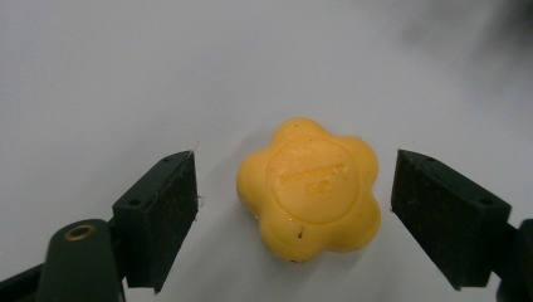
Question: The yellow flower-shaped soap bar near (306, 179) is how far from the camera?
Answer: I'd say 11.1cm.

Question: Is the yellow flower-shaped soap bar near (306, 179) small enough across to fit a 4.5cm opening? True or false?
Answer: false

